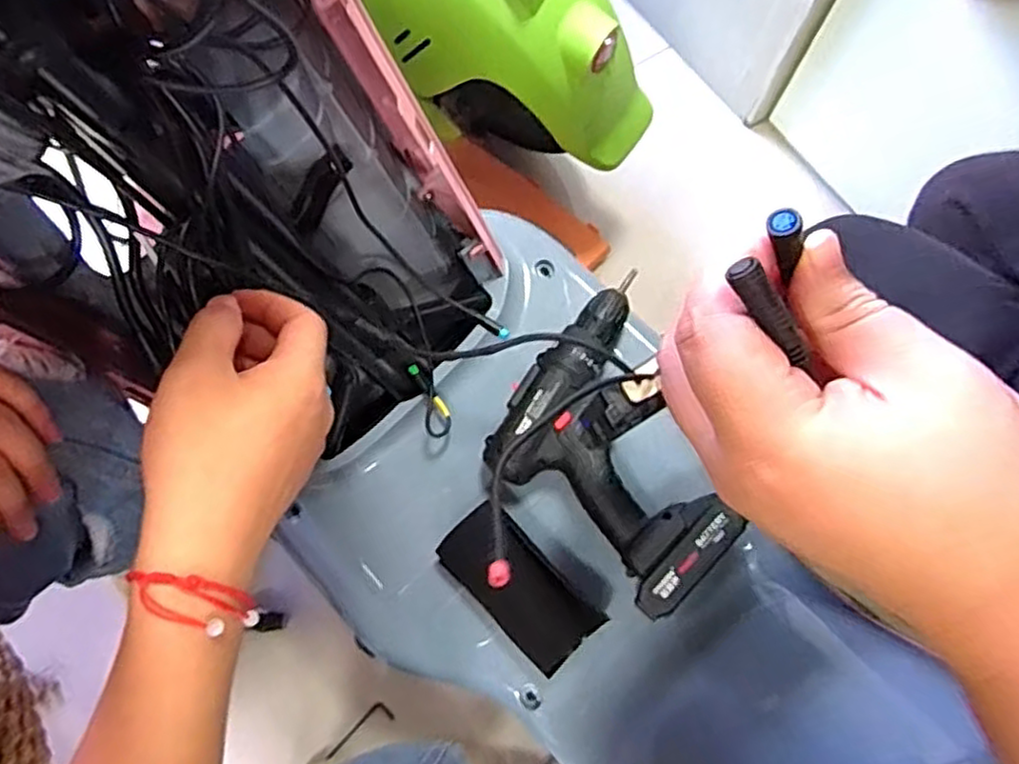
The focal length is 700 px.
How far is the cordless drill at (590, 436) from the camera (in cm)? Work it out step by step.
Edge pixels: (538, 354), (743, 532)
True size ≈ 22.4 cm
Size in the image = √((743 − 538)² + (532 − 354)²) = 271 px
Distance from the camera = focal length × true size ÷ size in the image = 700 × 22.4 ÷ 271 = 57.9 cm
